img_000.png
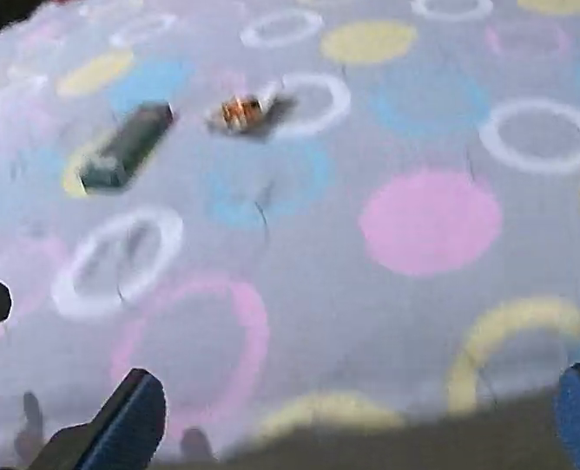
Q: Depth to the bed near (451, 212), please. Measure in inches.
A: 14.0
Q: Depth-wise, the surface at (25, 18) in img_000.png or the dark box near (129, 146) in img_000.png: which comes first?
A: dark box near (129, 146) in img_000.png
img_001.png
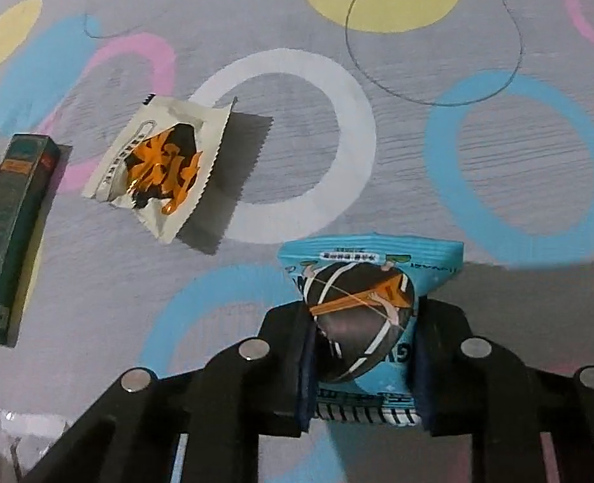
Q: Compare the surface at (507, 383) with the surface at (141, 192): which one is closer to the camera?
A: surface at (507, 383)
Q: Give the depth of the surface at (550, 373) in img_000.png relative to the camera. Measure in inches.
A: 11.1
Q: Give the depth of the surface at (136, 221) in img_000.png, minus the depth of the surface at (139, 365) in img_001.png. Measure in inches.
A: 10.2
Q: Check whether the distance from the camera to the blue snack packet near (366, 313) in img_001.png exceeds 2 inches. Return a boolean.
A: True
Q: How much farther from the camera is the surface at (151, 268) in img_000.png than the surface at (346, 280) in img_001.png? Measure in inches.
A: 10.7
